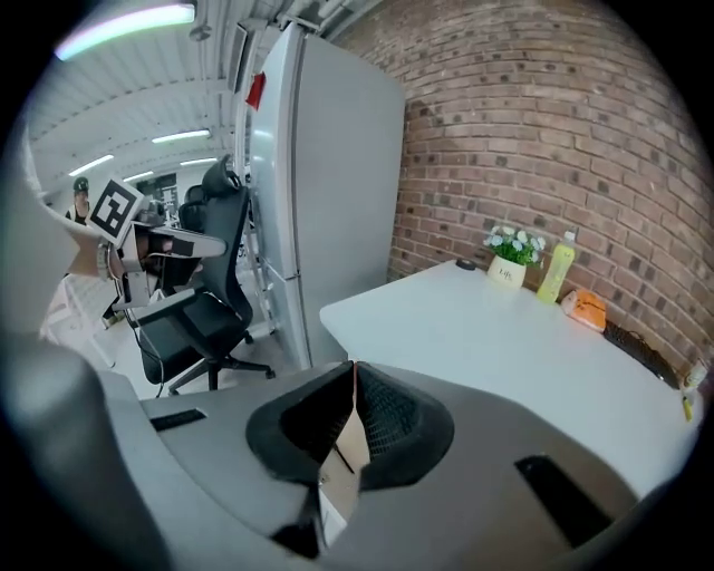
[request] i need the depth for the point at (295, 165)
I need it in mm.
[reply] Seen from the camera, the point at (295, 165) lies at a depth of 403 millimetres.
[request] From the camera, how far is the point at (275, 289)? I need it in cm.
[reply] The camera is separated from the point at (275, 289) by 68 centimetres.
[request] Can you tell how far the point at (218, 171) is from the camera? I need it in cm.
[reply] The distance between the lens and the point at (218, 171) is 49 centimetres.
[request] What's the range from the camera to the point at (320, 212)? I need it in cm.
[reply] The z-distance from the camera to the point at (320, 212) is 52 centimetres.
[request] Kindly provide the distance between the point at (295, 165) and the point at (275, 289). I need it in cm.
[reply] The vector from the point at (295, 165) to the point at (275, 289) has a length of 49 centimetres.
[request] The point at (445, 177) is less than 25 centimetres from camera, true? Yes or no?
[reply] no
